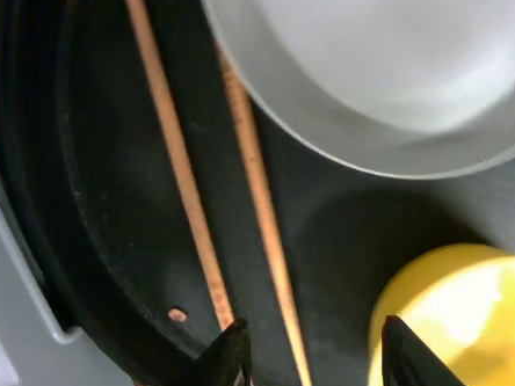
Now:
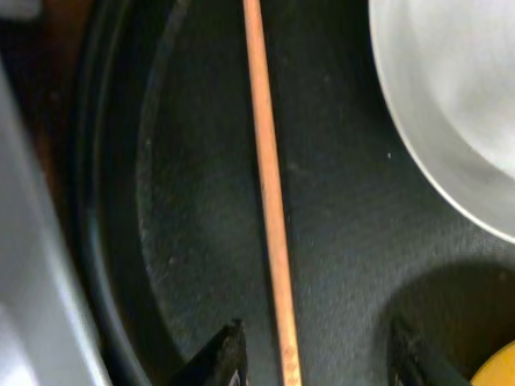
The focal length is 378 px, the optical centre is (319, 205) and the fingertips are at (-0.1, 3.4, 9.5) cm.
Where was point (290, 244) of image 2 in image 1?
[201, 189]
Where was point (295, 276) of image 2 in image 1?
[209, 216]
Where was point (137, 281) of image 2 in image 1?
[79, 240]
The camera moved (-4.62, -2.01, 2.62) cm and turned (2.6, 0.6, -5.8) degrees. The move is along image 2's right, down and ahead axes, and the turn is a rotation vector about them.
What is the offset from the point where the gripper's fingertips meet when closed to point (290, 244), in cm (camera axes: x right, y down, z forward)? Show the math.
In image 1: (201, 189)
Lens distortion: small
Without the rotation = (201, 189) rotated by (-2.6, -0.6, 5.8) degrees = (198, 194)
Parallax in x = 198 - 290 = -92 px
Pixels from centre = 198 - 319 = -121 px
Depth = (focal length × move right - pixels from centre × move ahead) / parallax = (378 × (-4.62) - (-121) × 2.62) / (-92) = (-1746.36 - (-317.02)) / (-92) = -1429.34 / (-92) = 15.5 cm
Right of the camera = (x - centre x) × depth / focal length = (290 - 319) × 15.5 / 378 = -1.2 cm
Down from the camera = (y - centre y) × depth / focal length = (244 - 205) × 15.5 / 378 = 1.6 cm
Offset = (right, down, depth) - fingertips = (-1.2, 1.6, 15.5) - (-0.1, 3.4, 9.5) = (-1.1, -1.8, 6.0) cm
Is that point where the fingertips would close? no
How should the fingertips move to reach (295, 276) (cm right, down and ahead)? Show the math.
In image 1: (209, 216)
Lens distortion: small
Without the rotation = (209, 216) rotated by (-2.6, -0.6, 5.8) degrees = (203, 222)
Parallax in x = 203 - 295 = -92 px
Pixels from centre = 203 - 319 = -116 px
Depth = (focal length × move right - pixels from centre × move ahead) / parallax = (378 × (-4.62) - (-116) × 2.62) / (-92) = (-1746.36 - (-303.92)) / (-92) = -1442.44 / (-92) = 15.7 cm
Right of the camera = (x - centre x) × depth / focal length = (295 - 319) × 15.7 / 378 = -1.0 cm
Down from the camera = (y - centre y) × depth / focal length = (276 - 205) × 15.7 / 378 = 2.9 cm
Offset = (right, down, depth) - fingertips = (-1.0, 2.9, 15.7) - (-0.1, 3.4, 9.5) = (-0.9, -0.5, 6.2) cm
Is that point where the fingertips would close? no
